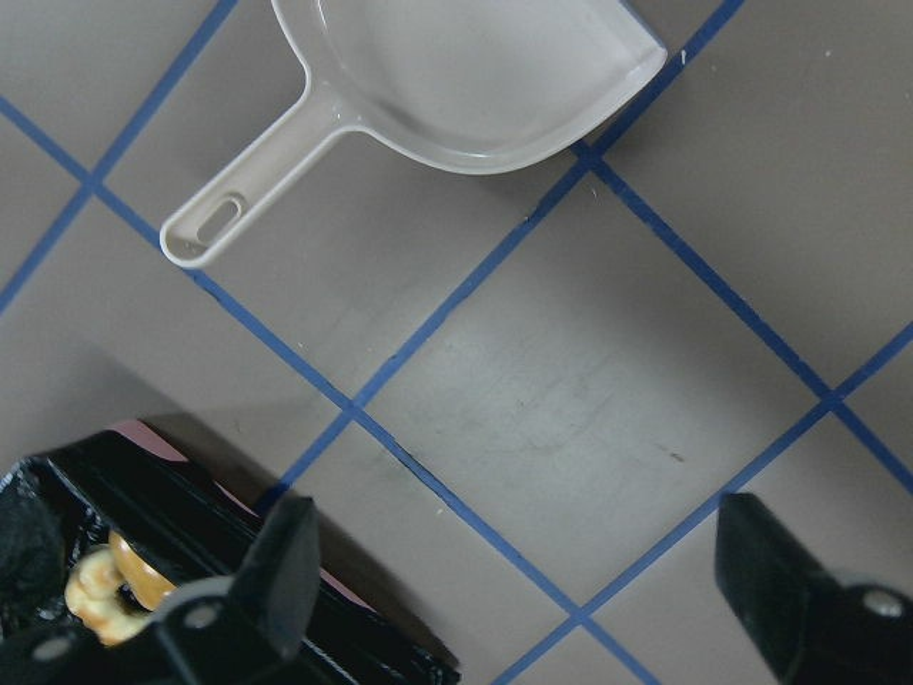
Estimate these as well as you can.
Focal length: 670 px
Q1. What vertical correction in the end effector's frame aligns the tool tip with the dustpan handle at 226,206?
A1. You'd move 68 millimeters up.

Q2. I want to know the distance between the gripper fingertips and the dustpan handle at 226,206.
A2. The dustpan handle at 226,206 is 290 millimeters away.

